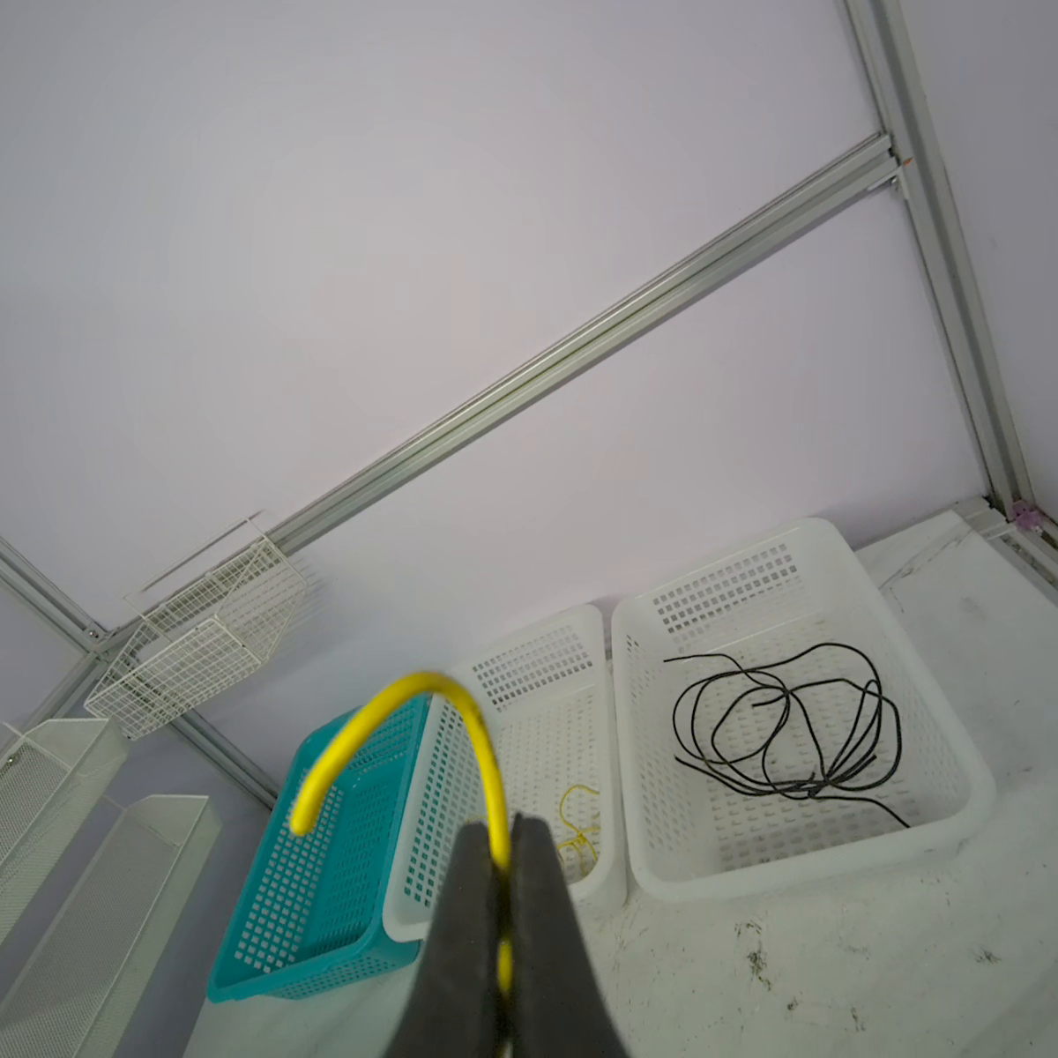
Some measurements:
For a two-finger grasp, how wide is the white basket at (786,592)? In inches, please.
Roughly 10.5 inches

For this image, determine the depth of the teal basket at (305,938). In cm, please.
Roughly 78.1 centimetres

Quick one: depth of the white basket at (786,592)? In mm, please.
Roughly 693 millimetres

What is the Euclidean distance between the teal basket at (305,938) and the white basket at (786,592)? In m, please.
Roughly 0.738 metres

